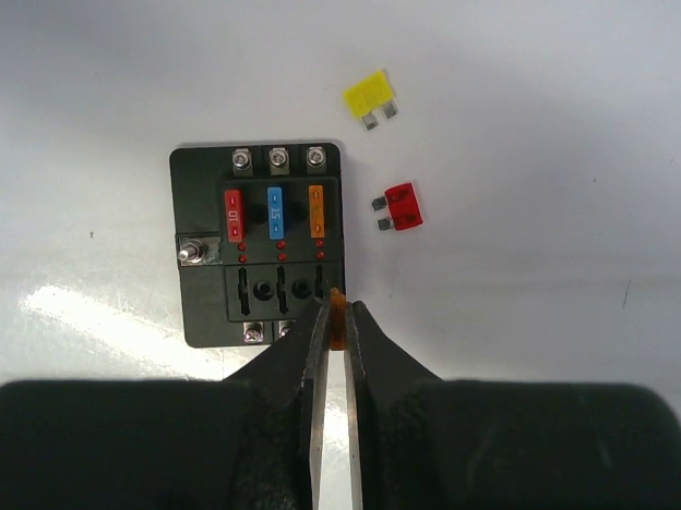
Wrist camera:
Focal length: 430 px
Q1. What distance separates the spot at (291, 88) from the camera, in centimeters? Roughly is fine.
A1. Roughly 18 centimeters.

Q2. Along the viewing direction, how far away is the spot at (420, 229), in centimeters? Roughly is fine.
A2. Roughly 19 centimeters.

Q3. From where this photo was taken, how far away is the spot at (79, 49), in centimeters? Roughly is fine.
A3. Depth: 18 centimeters.

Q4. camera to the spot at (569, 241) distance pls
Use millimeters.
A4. 193 millimeters from the camera.

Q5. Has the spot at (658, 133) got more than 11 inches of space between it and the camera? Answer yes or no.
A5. no

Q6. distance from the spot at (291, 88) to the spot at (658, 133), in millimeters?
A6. Just about 164 millimeters.

